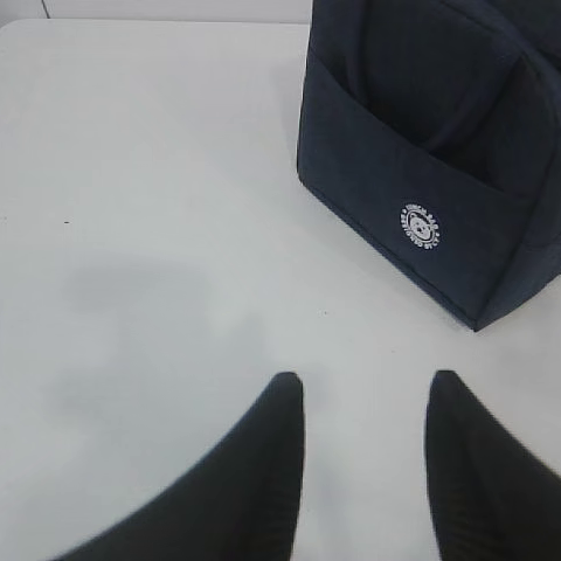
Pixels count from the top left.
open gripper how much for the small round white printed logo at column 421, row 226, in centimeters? approx. 3.4 cm
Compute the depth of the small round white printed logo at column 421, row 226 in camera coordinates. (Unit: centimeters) approx. 38.1 cm
